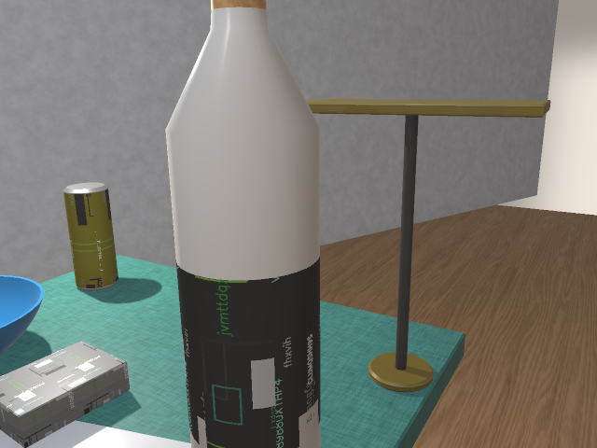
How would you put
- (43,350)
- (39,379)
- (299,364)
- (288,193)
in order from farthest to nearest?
(43,350), (39,379), (299,364), (288,193)

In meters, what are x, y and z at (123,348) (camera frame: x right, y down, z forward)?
(-0.177, 0.126, 0.524)

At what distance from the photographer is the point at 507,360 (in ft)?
6.594

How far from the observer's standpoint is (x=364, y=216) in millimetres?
3608

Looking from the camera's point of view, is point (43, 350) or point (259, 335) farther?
point (43, 350)

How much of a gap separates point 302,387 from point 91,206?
43.5 centimetres

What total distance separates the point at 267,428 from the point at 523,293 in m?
2.613

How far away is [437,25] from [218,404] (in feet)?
12.403

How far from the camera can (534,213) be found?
417.9cm

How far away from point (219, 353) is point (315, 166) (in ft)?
0.388

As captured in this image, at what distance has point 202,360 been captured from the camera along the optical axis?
0.300 meters

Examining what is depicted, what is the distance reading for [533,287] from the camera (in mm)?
2700

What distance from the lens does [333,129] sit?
329.3 centimetres

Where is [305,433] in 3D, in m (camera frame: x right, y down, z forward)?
(0.004, 0.130, 0.322)

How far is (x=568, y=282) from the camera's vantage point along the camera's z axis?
2767 mm

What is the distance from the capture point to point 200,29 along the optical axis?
266.5 centimetres

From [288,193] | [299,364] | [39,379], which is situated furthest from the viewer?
[39,379]

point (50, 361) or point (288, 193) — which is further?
point (50, 361)

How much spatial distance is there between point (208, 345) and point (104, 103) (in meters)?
2.439

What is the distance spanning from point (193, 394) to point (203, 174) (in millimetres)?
140

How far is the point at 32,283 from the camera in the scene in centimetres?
56.2

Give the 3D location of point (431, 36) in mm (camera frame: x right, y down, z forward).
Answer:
(927, -1304, 3609)

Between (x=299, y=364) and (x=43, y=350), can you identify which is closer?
(x=299, y=364)
